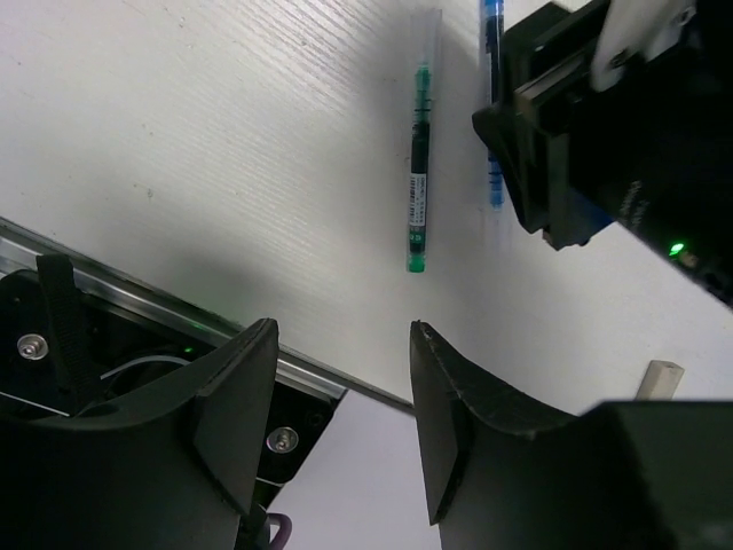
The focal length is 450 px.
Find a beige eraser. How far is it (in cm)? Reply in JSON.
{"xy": [664, 374], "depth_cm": 33.2}
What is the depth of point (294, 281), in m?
0.267
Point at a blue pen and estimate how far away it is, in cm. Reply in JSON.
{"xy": [490, 29], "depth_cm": 23.8}
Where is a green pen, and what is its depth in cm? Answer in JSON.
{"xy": [420, 172], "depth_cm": 25.1}
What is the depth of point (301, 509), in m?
0.319
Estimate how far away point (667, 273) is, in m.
0.314
